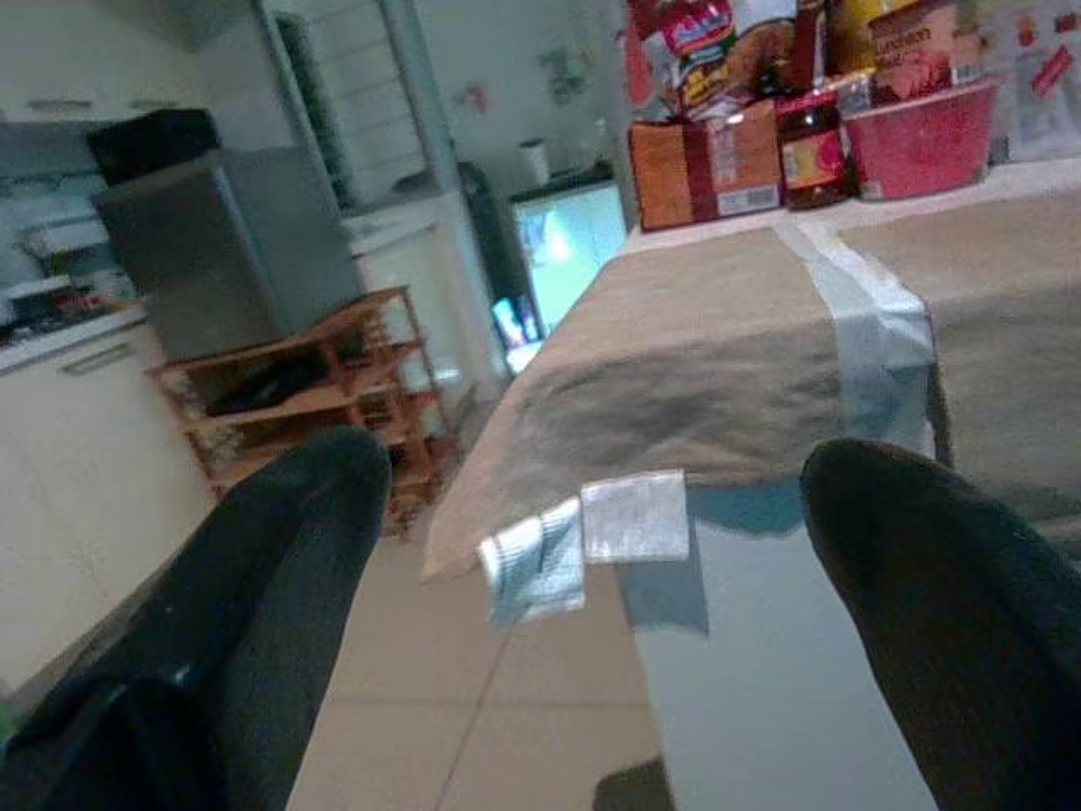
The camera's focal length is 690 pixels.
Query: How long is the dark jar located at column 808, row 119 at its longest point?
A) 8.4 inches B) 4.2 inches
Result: B) 4.2 inches
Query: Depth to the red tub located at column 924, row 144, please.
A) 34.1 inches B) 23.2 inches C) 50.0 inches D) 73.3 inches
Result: B) 23.2 inches
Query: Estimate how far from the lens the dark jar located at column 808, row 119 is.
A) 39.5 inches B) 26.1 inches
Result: B) 26.1 inches
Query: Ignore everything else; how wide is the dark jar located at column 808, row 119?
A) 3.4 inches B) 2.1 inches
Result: B) 2.1 inches
